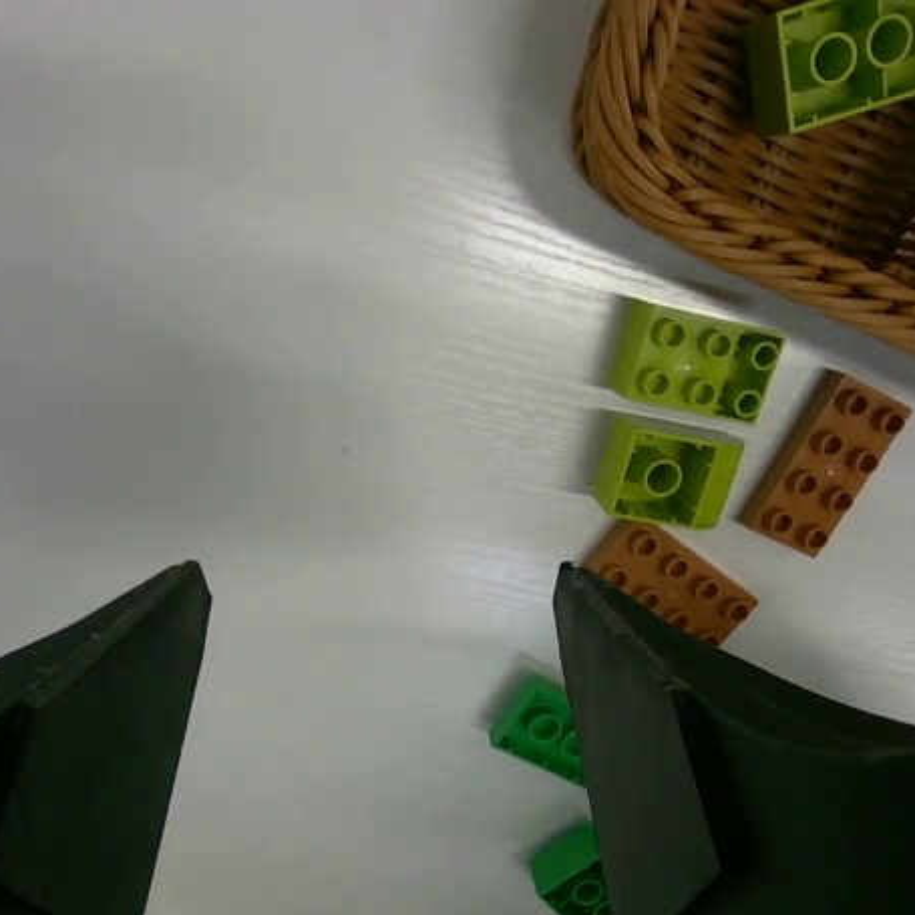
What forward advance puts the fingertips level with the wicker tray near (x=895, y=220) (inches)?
Looks like 5.8 in.

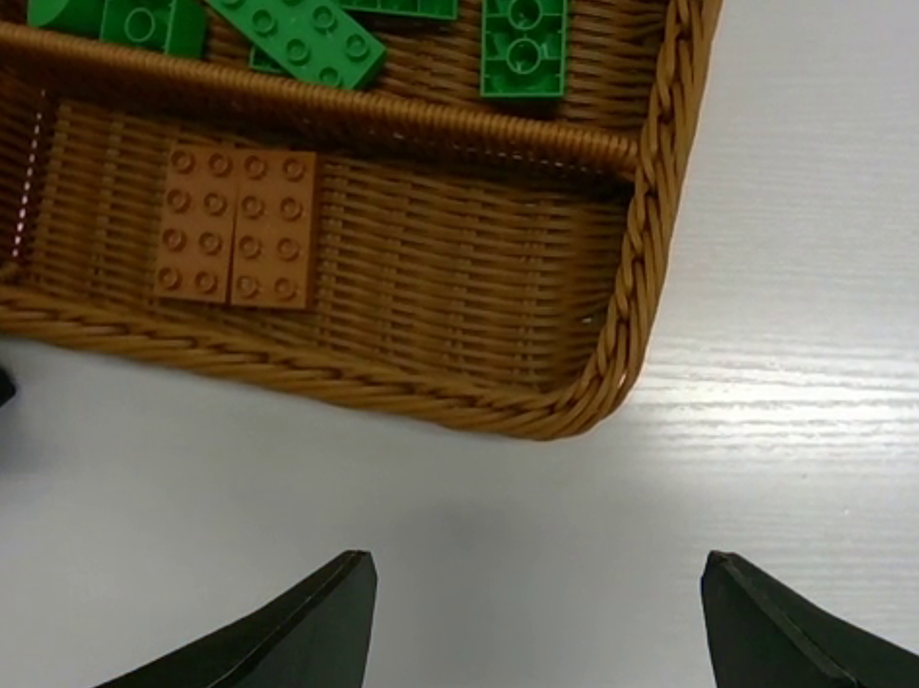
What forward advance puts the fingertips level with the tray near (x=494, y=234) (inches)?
Looks like 7.6 in.

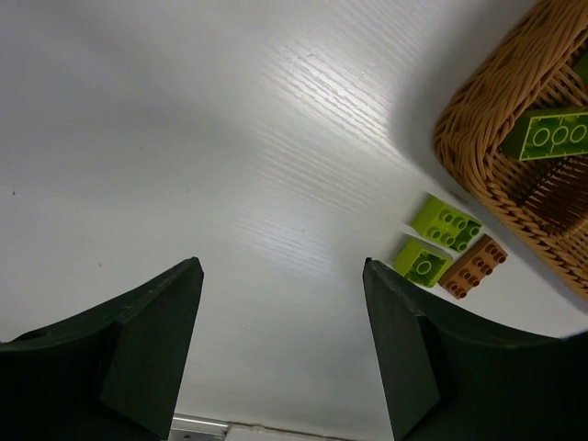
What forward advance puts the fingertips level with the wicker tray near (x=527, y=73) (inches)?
Looks like 4.3 in.

